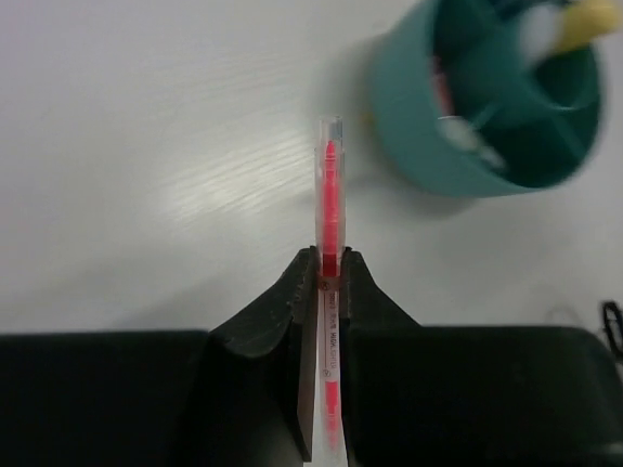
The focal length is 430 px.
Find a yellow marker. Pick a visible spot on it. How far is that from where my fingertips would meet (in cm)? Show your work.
Where the fingertips would meet: at (331, 260), depth ≈ 14.9 cm
Yellow marker: at (596, 16), depth ≈ 21.9 cm
Ahead = object depth − fingertip depth = 21.9 − 14.9 = 7.0 cm
Right of the fingertips ≈ 13.5 cm
Down from the fingertips ≈ -11.8 cm
Total distance = √(ahead² + right² + down²) = √(7.0² + 13.5² + (-11.8)²) = 19.2 cm
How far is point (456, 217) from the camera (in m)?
0.348
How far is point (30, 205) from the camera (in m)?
0.231
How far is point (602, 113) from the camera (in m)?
0.278
